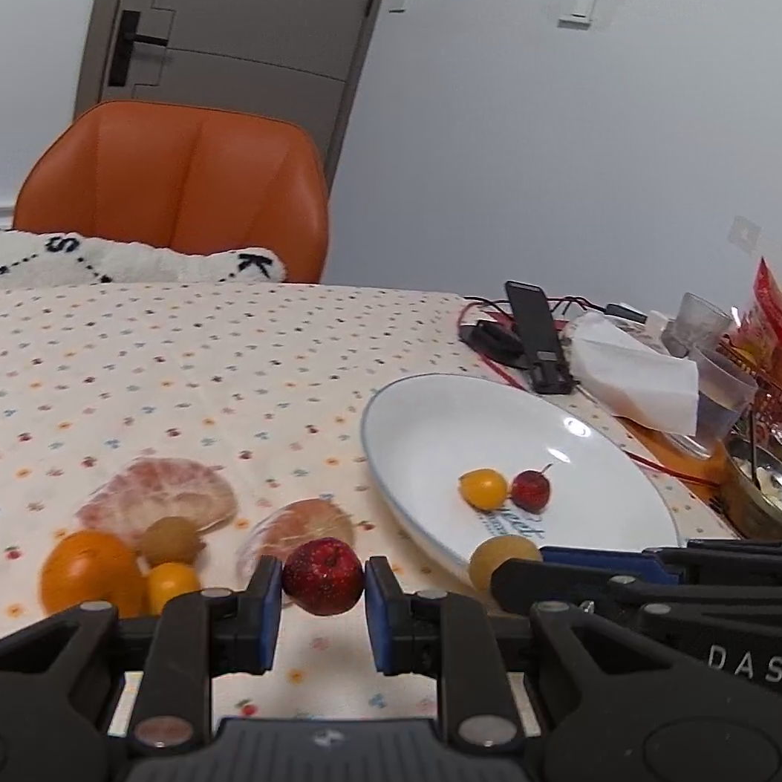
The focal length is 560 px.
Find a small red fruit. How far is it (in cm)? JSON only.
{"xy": [322, 573], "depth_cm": 14.2}
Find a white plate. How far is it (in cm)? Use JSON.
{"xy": [429, 429], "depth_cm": 35.0}
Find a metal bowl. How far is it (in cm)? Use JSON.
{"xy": [747, 506], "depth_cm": 36.9}
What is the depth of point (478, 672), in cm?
7.4
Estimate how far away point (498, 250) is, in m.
1.198
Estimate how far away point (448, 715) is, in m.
0.064
